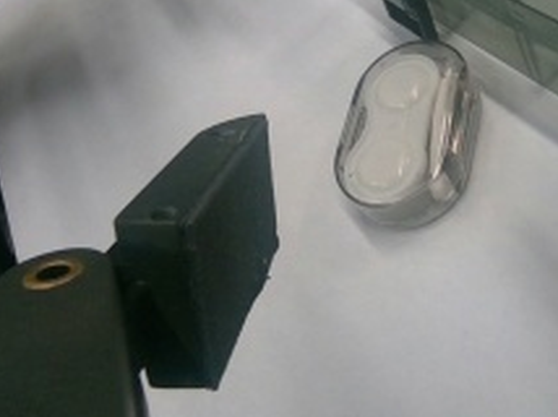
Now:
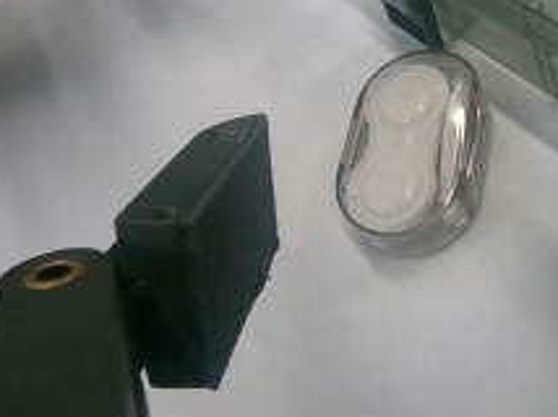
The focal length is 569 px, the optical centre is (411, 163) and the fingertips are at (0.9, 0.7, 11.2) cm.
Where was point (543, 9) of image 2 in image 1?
out of view
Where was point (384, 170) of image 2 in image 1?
[379, 149]
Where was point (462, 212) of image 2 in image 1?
[450, 186]
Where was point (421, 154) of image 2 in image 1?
[413, 135]
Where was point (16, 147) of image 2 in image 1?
[56, 142]
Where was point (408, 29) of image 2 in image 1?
[405, 24]
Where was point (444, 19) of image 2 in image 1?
[438, 14]
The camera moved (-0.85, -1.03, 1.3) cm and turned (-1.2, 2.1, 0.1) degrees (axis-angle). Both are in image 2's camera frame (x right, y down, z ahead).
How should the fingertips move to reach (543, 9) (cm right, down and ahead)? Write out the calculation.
Match in image 1: out of view, so can't triangulate
Depth by eye ≈ 14.2 cm
Right of the camera = (x - centre x) * depth / focal length = (543 - 411) * 14.2 / 569 = 3.3 cm
Down from the camera = (y - centre y) * depth / focal length = (9 - 163) * 14.2 / 569 = -3.8 cm
Offset = (right, down, depth) - fingertips = (3.3, -3.8, 14.2) - (0.9, 0.7, 11.2) = (2.4, -4.5, 3.0) cm
Between the fingers? no
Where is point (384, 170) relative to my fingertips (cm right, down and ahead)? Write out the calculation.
Match in image 1: (379, 149)
Lens distortion: small
With the camera's turn undone = (379, 149) rotated by (1.2, -2.1, -0.1) degrees = (358, 137)
Shift in y = 137 - 170 = -33 px
Pixels from centre = 137 - 163 = -26 px
Depth = (focal length * move down - pixels from centre * move ahead) / shift = (569 * (-1.03) - (-26) * 1.3) / (-33) = (-586.07 - (-33.8)) / (-33) = -552.27 / (-33) = 16.7 cm
Right of the camera = (x - centre x) * depth / focal length = (384 - 411) * 16.7 / 569 = -0.8 cm
Down from the camera = (y - centre y) * depth / focal length = (170 - 163) * 16.7 / 569 = 0.2 cm
Offset = (right, down, depth) - fingertips = (-0.8, 0.2, 16.7) - (0.9, 0.7, 11.2) = (-1.7, -0.5, 5.5) cm
Between the fingers? no
